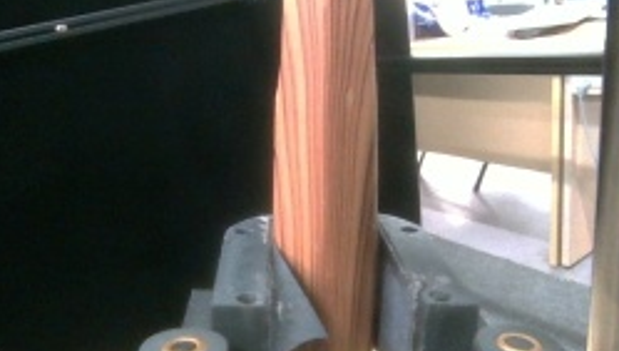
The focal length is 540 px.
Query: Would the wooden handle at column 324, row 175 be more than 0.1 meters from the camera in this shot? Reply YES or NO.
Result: NO
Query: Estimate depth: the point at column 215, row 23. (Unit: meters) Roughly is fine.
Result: 1.3 meters
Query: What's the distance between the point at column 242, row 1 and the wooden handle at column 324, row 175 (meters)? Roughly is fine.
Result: 1.3 meters
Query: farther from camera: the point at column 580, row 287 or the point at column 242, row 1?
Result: The point at column 580, row 287
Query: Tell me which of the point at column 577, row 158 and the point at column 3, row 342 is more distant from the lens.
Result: The point at column 577, row 158
